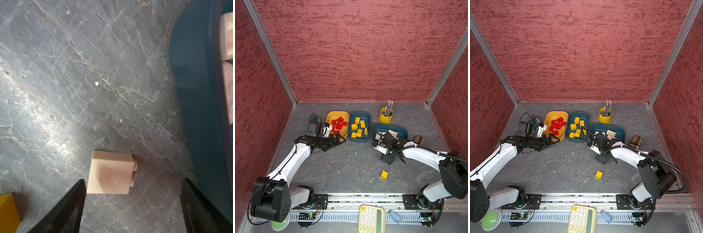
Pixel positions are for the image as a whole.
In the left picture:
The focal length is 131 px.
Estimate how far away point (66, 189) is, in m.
0.127
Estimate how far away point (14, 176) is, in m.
0.115
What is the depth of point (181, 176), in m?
0.153
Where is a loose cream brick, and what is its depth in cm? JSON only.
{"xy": [111, 172], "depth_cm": 11.7}
